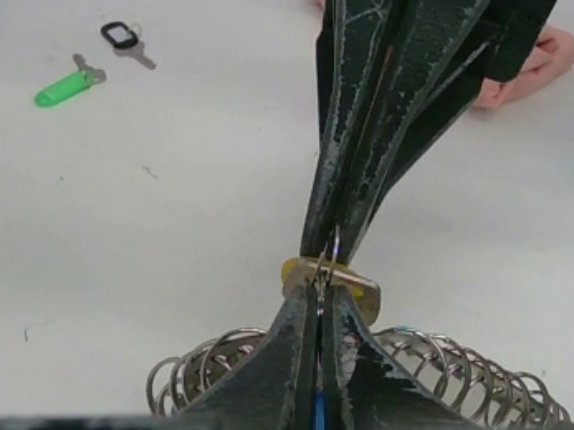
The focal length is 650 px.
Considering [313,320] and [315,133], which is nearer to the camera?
[313,320]

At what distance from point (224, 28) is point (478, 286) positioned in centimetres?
33.8

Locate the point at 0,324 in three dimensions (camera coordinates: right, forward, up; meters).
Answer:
(-0.152, 0.353, -0.059)

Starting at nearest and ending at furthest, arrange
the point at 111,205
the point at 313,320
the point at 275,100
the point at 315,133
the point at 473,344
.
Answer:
the point at 313,320 → the point at 473,344 → the point at 111,205 → the point at 315,133 → the point at 275,100

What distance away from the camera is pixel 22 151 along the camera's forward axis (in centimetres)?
46.1

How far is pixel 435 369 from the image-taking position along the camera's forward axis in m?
0.313

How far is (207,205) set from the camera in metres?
0.410

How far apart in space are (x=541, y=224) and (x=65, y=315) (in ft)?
0.915

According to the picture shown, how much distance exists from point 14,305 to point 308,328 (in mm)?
286

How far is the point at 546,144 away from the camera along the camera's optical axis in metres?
0.435

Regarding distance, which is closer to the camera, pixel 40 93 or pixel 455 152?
pixel 455 152

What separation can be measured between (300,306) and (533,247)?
278 millimetres

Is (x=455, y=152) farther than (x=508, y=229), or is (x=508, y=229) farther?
(x=455, y=152)

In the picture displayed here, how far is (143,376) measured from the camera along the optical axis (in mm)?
325

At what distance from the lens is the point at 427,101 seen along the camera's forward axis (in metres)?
0.149

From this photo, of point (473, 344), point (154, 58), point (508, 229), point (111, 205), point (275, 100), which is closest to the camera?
point (473, 344)

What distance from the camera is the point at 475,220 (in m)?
0.387

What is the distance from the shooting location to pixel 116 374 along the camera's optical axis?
327 mm

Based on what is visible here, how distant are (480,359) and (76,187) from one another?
27.5 centimetres

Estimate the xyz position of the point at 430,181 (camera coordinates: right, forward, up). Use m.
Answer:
(0.094, 0.415, 0.022)

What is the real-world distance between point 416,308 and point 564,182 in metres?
0.146

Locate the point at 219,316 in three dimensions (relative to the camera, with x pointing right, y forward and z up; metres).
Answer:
(-0.036, 0.348, -0.054)

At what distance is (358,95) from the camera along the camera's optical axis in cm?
14.1
